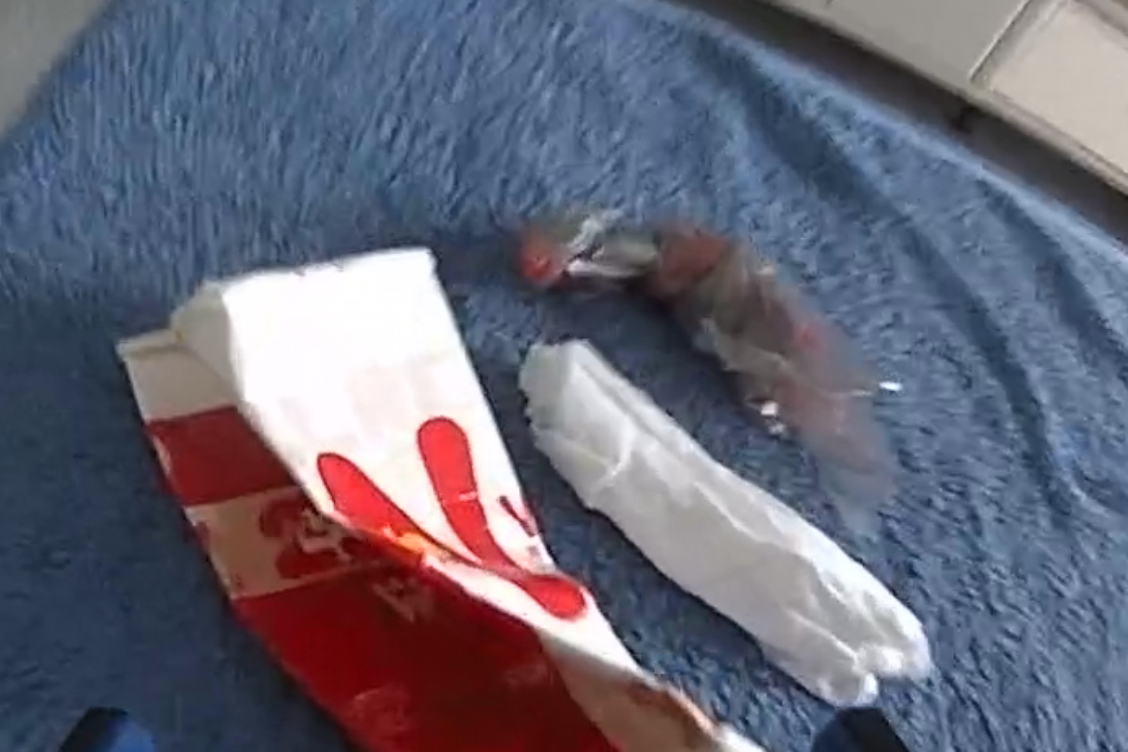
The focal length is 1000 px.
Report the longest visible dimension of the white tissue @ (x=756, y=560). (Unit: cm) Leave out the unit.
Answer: 11.0
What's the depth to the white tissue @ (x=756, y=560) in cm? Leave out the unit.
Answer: 20.5
